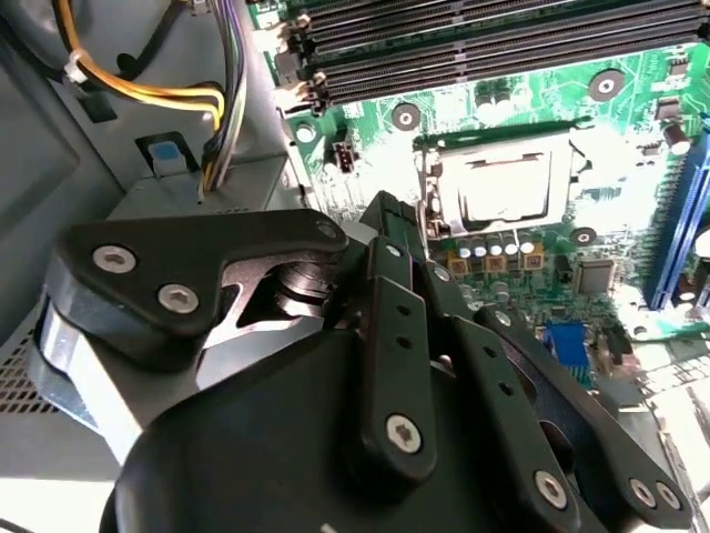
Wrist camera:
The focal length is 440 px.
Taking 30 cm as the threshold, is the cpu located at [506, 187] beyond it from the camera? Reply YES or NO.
NO
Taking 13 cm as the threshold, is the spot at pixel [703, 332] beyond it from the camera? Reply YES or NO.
YES
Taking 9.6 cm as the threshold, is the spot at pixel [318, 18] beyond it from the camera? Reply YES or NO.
YES
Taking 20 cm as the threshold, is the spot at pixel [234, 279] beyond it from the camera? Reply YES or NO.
NO
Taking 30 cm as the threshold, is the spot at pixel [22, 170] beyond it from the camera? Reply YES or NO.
NO
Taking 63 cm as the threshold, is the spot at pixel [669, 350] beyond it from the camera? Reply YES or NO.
NO
